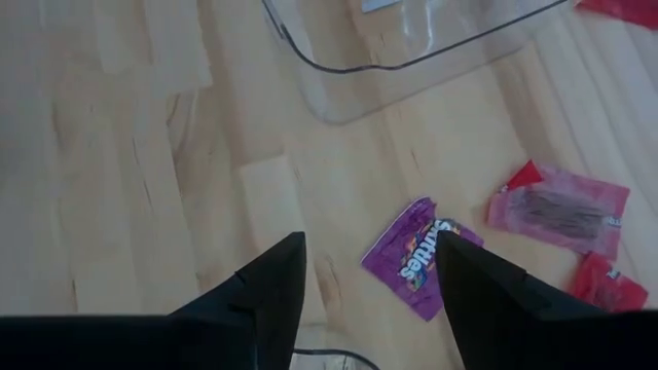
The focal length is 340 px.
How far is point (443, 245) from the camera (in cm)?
9.9
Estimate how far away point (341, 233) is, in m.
0.28
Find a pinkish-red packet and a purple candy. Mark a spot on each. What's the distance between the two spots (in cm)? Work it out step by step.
Pinkish-red packet: at (562, 210), depth ~ 28.1 cm
Purple candy: at (398, 260), depth ~ 27.0 cm
Difference across the image ~ 14.7 cm
Depth difference = 28.1 - 27.0 = 1.1 cm
Straight-line distance = sqrt(difference across the image**2 + depth difference**2) = sqrt(14.7**2 + 1.1**2) = 14.7 cm
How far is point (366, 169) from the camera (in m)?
0.29
